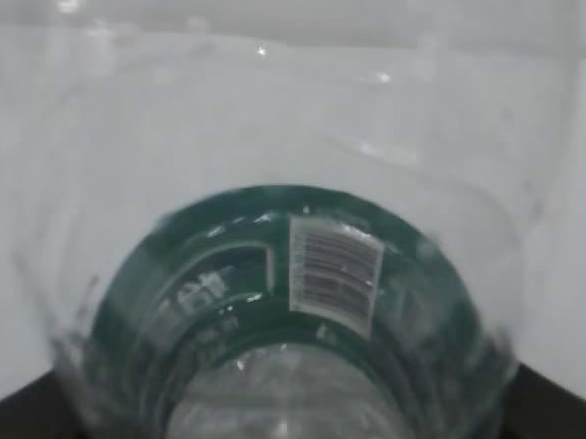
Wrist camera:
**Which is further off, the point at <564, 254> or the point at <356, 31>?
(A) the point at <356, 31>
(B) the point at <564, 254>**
(A) the point at <356, 31>

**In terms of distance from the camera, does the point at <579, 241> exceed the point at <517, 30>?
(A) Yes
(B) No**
(B) No

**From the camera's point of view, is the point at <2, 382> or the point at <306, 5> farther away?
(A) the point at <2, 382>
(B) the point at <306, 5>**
(B) the point at <306, 5>

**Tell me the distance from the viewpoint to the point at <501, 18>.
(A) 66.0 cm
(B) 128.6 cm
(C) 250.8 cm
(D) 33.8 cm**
(D) 33.8 cm

